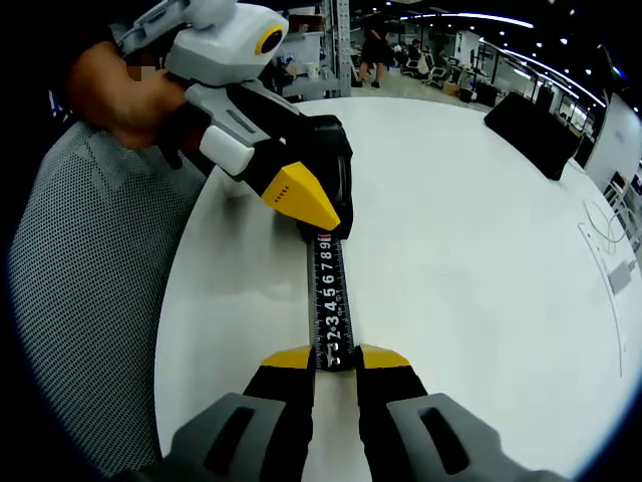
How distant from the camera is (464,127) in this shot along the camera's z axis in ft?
1.06

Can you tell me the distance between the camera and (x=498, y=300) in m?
0.13

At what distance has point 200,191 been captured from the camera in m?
0.25

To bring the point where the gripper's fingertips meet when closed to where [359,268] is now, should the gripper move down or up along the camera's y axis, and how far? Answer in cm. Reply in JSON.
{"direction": "up", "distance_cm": 4.5}

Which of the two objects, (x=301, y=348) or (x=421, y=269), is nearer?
(x=301, y=348)

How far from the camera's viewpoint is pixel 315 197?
0.12 m

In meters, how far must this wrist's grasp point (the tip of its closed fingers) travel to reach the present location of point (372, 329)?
0.03

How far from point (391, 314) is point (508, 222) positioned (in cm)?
17.8

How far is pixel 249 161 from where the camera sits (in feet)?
0.36

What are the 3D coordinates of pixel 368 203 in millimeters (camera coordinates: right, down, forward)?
(38, -41, 198)

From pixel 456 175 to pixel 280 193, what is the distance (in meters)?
0.22

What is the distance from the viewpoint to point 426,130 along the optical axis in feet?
0.99

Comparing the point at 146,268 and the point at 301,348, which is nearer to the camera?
the point at 301,348

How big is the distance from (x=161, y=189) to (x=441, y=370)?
1.066ft

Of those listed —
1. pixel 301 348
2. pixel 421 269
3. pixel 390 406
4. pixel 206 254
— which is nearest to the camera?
pixel 390 406

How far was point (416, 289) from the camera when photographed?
0.473 feet

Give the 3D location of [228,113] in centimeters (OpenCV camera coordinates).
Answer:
(-6.3, -8.2, 10.3)

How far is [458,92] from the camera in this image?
293.1cm

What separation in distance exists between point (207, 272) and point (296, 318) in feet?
0.30

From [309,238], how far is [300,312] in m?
0.06

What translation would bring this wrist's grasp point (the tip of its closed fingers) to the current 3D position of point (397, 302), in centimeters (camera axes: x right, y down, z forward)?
(4.4, -2.2, 1.5)

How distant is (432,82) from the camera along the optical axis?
3.28 m

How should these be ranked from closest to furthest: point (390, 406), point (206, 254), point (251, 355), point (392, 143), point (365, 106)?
point (390, 406) → point (251, 355) → point (206, 254) → point (392, 143) → point (365, 106)

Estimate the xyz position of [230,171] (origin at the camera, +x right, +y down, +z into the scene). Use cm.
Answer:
(-5.8, -4.4, 11.1)

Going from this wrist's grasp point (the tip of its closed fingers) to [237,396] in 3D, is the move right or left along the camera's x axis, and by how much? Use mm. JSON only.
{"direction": "left", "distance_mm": 36}

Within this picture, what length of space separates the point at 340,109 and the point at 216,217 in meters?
0.32
